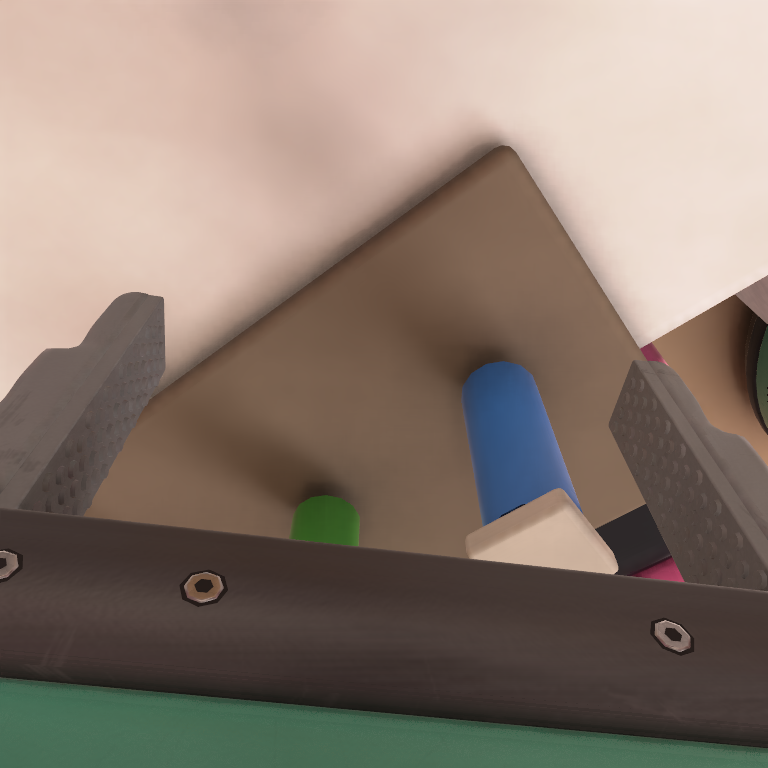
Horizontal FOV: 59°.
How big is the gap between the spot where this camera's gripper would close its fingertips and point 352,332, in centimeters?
8.7

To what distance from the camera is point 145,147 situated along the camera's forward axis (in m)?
0.229

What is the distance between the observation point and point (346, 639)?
0.221 ft

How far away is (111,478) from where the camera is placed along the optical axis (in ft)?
0.936

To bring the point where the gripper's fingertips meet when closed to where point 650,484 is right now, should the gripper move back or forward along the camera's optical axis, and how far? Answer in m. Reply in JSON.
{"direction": "back", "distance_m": 0.018}

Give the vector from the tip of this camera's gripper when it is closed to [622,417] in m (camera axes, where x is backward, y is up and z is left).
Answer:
(0.000, -0.013, -0.055)

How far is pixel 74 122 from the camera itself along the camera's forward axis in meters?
0.225

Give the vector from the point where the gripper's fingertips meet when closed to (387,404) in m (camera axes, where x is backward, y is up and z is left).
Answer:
(-0.101, -0.013, 0.002)

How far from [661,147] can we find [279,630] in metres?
0.217

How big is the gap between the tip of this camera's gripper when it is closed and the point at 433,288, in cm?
8.2

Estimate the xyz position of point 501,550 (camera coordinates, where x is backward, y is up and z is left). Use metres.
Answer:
(-0.174, -0.043, -0.030)

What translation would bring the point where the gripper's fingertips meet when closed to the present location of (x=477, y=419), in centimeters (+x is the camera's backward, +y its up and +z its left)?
(-5.7, -1.6, -2.7)

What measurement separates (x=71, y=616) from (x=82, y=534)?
0.036 ft

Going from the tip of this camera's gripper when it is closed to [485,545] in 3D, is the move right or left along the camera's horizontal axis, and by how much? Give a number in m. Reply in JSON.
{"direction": "right", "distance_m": 0.023}

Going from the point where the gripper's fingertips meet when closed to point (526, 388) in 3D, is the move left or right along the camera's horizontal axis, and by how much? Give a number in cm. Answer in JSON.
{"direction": "right", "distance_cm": 4.5}

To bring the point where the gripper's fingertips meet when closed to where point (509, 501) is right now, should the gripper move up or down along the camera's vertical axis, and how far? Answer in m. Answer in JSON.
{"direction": "down", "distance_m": 0.036}

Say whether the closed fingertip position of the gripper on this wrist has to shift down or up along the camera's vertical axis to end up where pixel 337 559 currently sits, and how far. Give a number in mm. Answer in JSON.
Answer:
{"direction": "down", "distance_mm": 25}

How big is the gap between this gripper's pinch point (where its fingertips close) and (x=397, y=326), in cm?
8.5

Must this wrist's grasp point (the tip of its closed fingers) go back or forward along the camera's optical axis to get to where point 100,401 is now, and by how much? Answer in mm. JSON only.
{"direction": "back", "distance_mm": 43}
